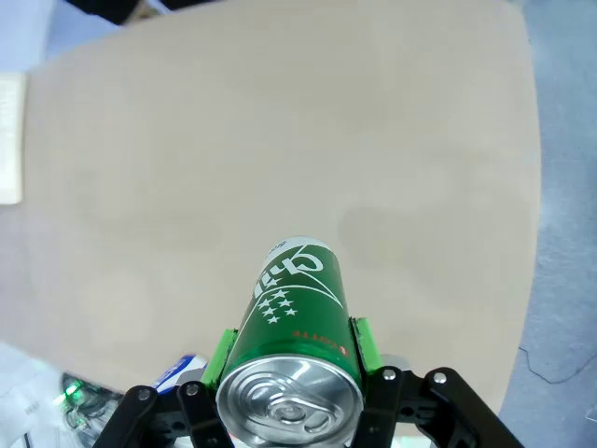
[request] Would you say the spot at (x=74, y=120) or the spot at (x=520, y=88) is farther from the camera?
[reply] spot at (x=74, y=120)
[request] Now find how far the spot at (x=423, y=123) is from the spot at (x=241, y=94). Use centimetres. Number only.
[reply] 21.5
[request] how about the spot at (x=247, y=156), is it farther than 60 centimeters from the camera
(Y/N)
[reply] N.
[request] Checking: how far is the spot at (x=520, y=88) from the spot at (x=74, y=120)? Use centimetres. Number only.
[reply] 63.2
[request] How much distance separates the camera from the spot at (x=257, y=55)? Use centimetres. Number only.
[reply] 36.9
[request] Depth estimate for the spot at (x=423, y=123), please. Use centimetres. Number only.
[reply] 34.5
